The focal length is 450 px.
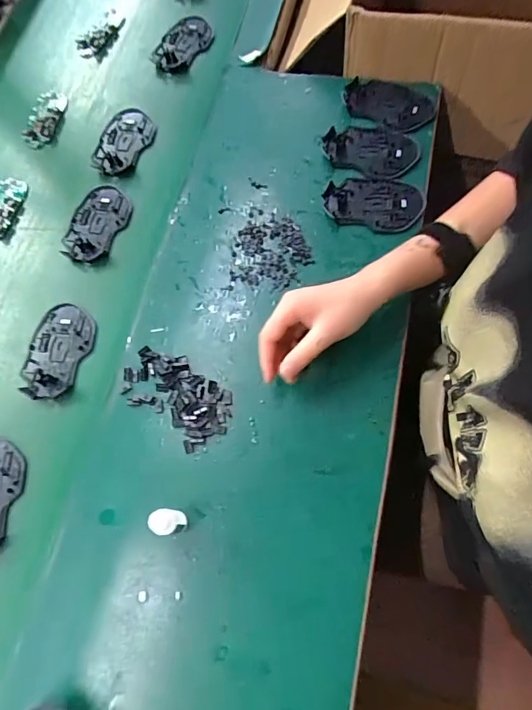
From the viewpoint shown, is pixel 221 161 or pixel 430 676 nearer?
pixel 221 161

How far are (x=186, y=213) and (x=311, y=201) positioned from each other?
0.516ft

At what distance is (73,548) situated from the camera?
0.432m

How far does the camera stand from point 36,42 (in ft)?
2.542

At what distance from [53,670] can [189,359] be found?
306 mm

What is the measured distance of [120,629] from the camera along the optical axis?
40.6 cm

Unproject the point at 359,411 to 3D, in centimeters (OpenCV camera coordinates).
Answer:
(9.7, 5.9, 46.5)

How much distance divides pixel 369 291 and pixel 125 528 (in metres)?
0.327

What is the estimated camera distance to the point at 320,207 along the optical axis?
21.55 inches

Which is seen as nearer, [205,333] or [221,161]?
[205,333]

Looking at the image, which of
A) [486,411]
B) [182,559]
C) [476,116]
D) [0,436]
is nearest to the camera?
[486,411]

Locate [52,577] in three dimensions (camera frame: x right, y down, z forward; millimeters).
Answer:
(-201, 209, 424)

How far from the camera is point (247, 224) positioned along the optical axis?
550 mm

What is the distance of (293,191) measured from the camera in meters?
0.564

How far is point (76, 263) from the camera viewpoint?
0.563 m

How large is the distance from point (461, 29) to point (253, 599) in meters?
0.664

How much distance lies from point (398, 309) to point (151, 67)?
542mm

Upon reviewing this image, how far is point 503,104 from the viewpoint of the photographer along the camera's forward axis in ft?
2.082

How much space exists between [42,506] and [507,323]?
1.475 feet

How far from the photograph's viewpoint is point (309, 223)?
0.540 meters

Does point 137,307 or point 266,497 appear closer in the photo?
point 266,497

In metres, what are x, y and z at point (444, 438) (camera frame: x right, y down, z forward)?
(0.200, 0.093, 0.504)

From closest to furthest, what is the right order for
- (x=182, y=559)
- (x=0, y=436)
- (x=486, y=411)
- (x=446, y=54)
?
(x=486, y=411) → (x=182, y=559) → (x=0, y=436) → (x=446, y=54)
